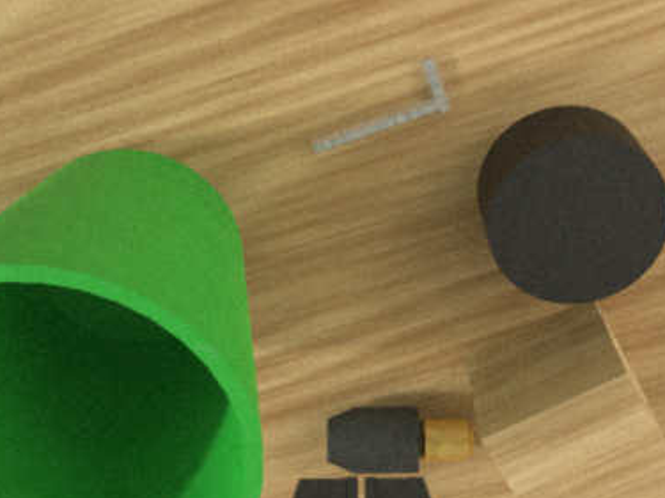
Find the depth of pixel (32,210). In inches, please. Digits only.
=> 7.6
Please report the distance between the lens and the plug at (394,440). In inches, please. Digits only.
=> 10.1
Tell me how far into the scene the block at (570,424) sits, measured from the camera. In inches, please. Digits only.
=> 9.0
